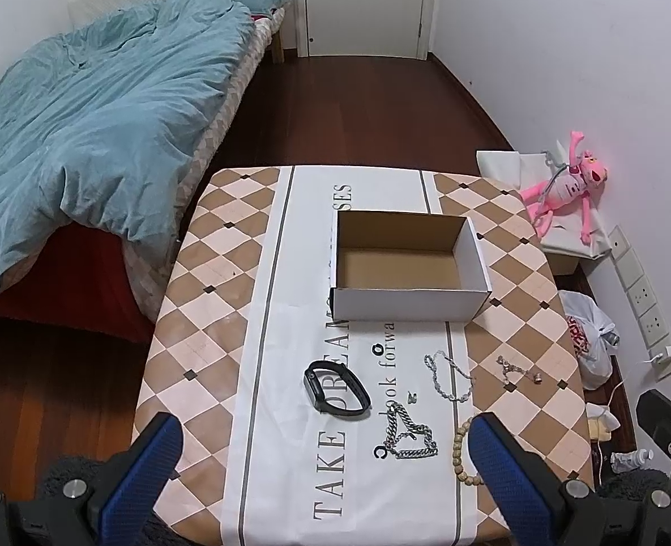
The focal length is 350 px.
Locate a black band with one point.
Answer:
(336, 394)

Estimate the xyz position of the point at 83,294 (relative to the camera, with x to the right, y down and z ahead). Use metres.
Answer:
(-0.507, 0.028, 0.567)

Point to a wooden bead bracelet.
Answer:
(462, 453)

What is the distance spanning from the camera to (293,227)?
1.685 ft

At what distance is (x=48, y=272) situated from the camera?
523 mm

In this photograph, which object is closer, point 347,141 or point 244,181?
point 244,181

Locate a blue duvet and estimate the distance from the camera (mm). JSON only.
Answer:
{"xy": [55, 149], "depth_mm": 404}

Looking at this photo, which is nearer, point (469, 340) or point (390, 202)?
point (469, 340)

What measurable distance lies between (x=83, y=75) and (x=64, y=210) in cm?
105.1

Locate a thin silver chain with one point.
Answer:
[447,377]

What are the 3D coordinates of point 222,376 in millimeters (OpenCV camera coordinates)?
(-131, 118, 374)

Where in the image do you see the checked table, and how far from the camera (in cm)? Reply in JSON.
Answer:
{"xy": [219, 291], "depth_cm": 44.4}

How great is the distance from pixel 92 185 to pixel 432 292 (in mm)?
490

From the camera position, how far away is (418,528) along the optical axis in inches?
10.82

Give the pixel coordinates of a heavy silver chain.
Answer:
[407,440]

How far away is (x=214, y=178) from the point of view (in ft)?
1.939

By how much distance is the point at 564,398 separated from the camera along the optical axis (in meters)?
0.354

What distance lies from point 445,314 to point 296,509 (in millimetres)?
281

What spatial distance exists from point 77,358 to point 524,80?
1927 millimetres

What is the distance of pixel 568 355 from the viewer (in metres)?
0.390

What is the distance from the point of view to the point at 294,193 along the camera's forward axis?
1.837 feet

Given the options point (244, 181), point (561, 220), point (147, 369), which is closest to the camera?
point (147, 369)

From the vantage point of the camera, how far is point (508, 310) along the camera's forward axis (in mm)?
431
